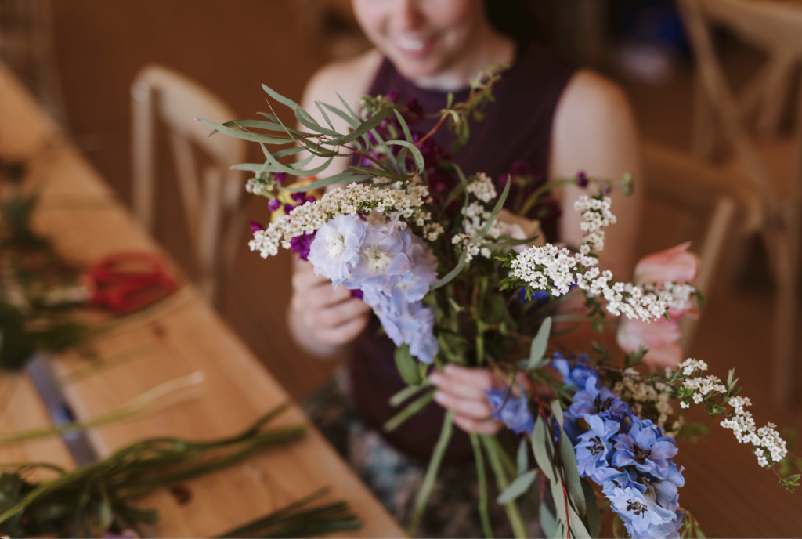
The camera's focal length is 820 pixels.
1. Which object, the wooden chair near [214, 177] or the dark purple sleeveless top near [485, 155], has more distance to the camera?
wooden chair
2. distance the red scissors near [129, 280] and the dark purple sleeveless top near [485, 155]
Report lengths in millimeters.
479
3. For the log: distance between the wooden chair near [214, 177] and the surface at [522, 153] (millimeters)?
476
